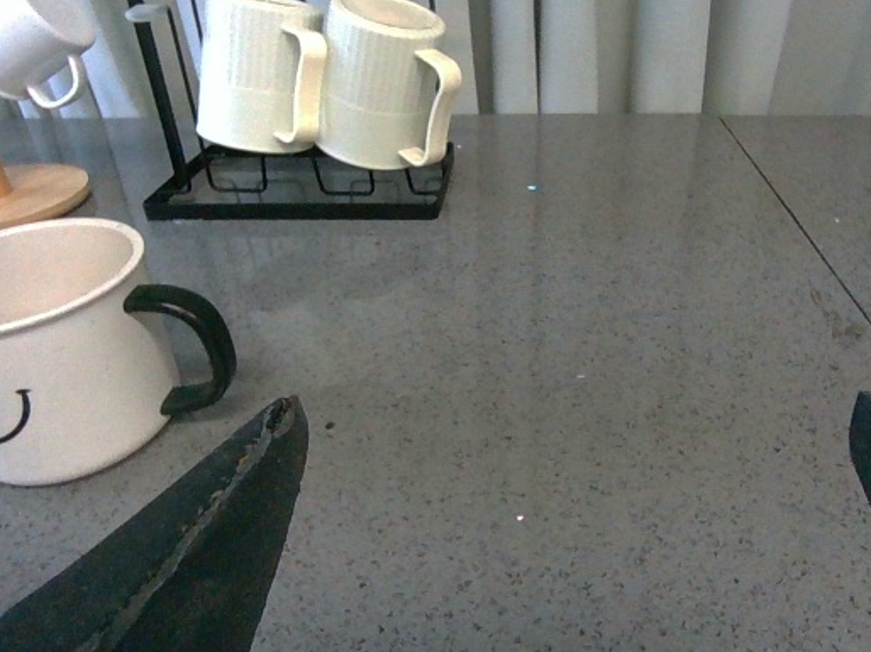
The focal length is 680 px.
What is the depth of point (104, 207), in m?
0.536
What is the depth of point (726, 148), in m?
0.625
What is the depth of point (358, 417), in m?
0.322
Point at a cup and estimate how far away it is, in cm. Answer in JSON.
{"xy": [49, 348], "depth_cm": 25.6}
